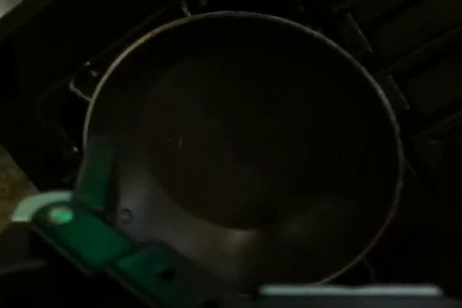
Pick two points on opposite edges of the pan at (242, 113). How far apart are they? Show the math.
Physical span ≈ 20.1 cm
Edges: (102, 78), (392, 213)
Span in the image = √((392 − 102)² + (213 − 78)²) = 320 px
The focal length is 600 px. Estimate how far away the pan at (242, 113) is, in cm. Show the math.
Depth = focal length × physical span ÷ span in the image = 600 × 20.1 ÷ 320 = 37.7 cm
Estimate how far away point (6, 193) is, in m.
0.562
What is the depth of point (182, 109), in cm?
42.0
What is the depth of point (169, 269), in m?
0.092
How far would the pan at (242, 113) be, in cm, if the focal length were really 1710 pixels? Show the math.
Depth = focal length × physical span ÷ span in the image = 1710 × 20.1 ÷ 320 = 107.4 cm
